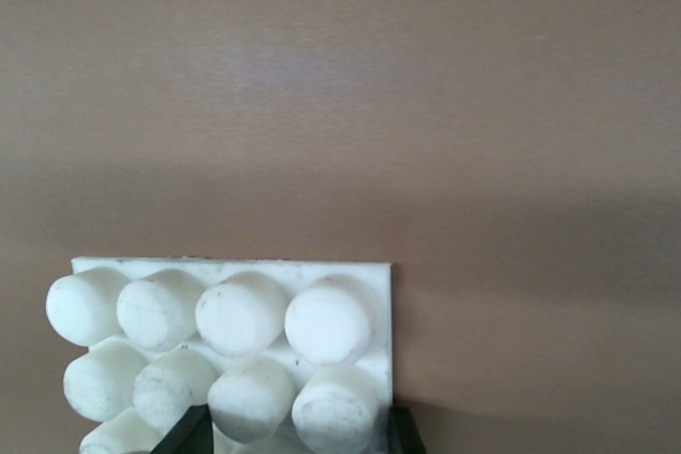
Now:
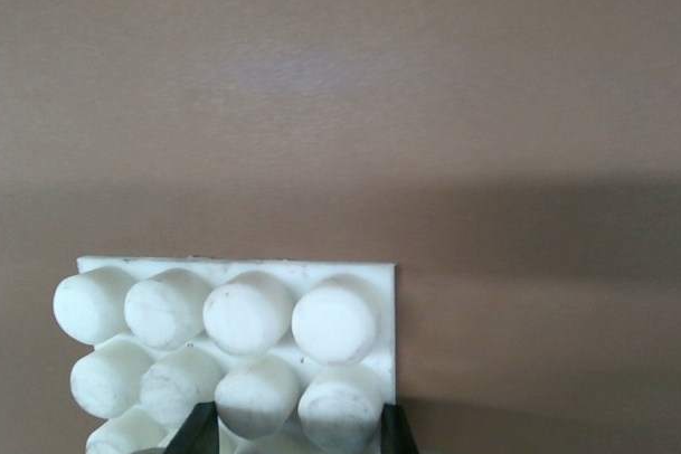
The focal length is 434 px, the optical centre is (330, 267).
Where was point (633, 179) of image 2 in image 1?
[18, 182]
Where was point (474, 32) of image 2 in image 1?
out of view
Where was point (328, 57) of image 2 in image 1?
out of view
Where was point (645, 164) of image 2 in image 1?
[21, 172]
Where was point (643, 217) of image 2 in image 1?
[29, 209]
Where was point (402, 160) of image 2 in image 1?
out of view
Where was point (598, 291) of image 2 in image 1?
[20, 259]
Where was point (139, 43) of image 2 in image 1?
out of view
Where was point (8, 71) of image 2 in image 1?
out of view
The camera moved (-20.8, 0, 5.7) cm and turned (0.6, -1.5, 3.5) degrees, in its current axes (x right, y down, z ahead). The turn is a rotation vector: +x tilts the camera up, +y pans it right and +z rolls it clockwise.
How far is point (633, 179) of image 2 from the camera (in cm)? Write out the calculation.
Match in image 1: (18, 182)
Lens distortion: small
Without the rotation = (18, 182) rotated by (-0.6, 1.5, -3.5) degrees = (31, 207)
Parallax in x = 31 − 633 = -602 px
Pixels from centre = 31 − 330 = -299 px
Depth = (focal length × move right − pixels from centre × move ahead) ÷ parallax = (434 × (-20.8) − (-299) × 5.7) ÷ (-602) = (-9027.2 − (-1704.3)) ÷ (-602) = -7322.9 ÷ (-602) = 12.2 cm
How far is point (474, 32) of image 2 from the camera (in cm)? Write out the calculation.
Match in image 1: out of view, so can't triangulate
Estimated depth ≈ 12.1 cm
